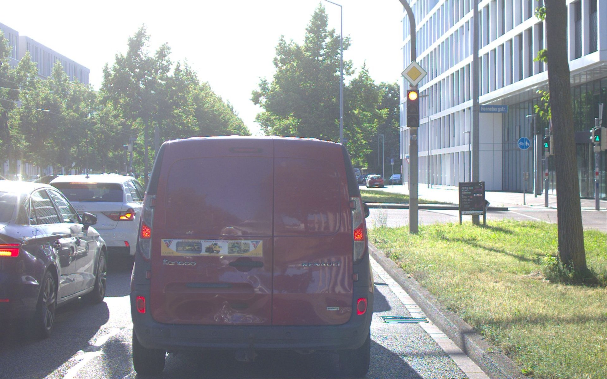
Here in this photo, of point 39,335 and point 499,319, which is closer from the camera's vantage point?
point 39,335

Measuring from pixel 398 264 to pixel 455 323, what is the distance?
6.37 metres

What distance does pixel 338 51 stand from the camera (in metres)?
68.0

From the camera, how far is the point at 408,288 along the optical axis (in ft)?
47.2

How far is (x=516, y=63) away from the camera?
70459 millimetres

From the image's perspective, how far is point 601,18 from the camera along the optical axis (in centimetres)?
5179

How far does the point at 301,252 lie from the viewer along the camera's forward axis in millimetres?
7451

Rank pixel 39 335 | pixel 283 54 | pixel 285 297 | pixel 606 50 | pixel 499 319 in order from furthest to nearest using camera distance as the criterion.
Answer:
1. pixel 283 54
2. pixel 606 50
3. pixel 499 319
4. pixel 39 335
5. pixel 285 297

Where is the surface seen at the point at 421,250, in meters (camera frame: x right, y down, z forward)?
(2.03, 1.09, 18.33)

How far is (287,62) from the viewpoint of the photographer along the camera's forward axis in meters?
69.3

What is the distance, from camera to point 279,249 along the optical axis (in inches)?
294

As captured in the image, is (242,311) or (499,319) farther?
(499,319)

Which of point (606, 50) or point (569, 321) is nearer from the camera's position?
point (569, 321)

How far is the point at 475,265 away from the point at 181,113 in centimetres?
5390

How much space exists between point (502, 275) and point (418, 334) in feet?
13.8

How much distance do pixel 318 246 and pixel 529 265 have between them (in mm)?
8818

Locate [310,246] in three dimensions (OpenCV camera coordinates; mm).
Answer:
(64, 418, 7485)

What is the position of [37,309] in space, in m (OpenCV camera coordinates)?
(-2.24, 1.05, 9.19)

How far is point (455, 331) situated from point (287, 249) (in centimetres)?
343

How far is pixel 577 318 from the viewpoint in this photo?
33.8 ft

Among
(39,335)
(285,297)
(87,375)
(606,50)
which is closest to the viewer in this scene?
(285,297)

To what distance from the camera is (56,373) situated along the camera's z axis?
8.17 m

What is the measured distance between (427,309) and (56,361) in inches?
198
